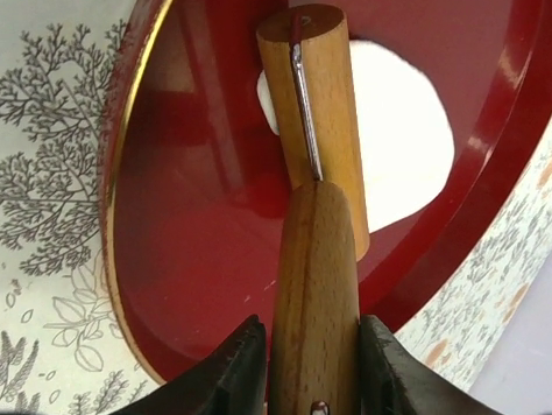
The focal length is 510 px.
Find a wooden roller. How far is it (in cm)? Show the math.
Position in the image: (316, 312)
Opposite edges: (274, 318), (358, 318)
Apparent span = 358 − 274 = 84 px
True span ≈ 2.2 cm
Distance = focal length × true span ÷ apparent span = 510 × 2.2 ÷ 84 = 13.4 cm
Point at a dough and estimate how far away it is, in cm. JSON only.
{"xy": [404, 128], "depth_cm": 24.0}
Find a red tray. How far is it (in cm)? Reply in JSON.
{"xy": [487, 33], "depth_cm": 26.9}
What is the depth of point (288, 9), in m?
0.167
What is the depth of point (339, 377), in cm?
11.9
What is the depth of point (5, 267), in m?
0.160
